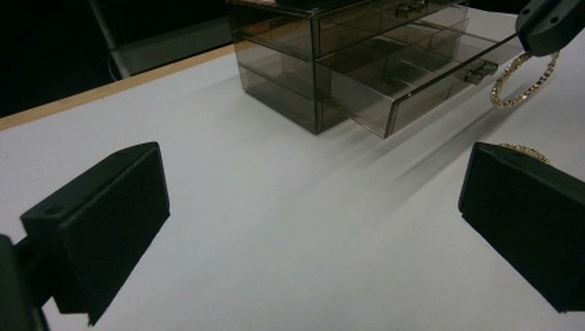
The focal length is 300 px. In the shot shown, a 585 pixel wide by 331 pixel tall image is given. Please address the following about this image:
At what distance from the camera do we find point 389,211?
20.6cm

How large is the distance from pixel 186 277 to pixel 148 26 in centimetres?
167.7

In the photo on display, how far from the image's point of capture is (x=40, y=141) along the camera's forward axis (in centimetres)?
32.0

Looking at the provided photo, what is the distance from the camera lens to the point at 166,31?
1581mm

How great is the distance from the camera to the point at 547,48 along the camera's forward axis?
0.538ft

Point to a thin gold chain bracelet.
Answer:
(522,82)

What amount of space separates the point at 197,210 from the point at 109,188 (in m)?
0.163

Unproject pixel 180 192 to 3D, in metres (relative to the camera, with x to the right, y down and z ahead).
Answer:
(-0.090, 0.021, 0.239)

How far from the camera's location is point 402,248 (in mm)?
183

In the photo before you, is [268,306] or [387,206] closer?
[268,306]

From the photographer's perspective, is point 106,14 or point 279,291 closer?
point 279,291

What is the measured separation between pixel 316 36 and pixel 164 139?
18.0 cm

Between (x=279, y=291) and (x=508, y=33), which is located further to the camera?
(x=508, y=33)

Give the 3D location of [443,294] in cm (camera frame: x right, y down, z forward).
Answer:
(8.1, 6.9, 15.9)

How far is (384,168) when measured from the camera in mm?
240

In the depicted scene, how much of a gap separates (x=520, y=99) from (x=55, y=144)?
47.4cm

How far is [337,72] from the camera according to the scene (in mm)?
242

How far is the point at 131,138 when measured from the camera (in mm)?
309
